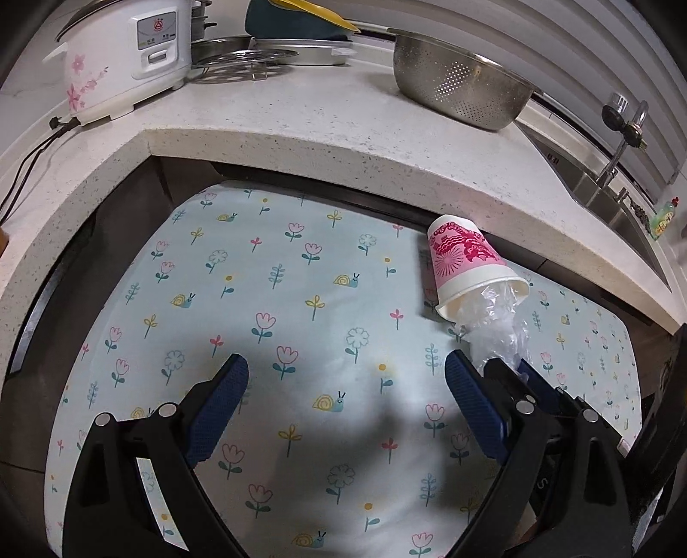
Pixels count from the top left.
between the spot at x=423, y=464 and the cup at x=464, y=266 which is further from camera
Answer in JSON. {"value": "cup at x=464, y=266"}
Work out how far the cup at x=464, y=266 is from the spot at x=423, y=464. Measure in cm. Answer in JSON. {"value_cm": 14.1}
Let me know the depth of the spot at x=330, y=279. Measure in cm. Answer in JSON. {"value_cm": 21.0}
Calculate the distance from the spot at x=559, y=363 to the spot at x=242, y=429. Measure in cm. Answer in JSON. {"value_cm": 28.0}
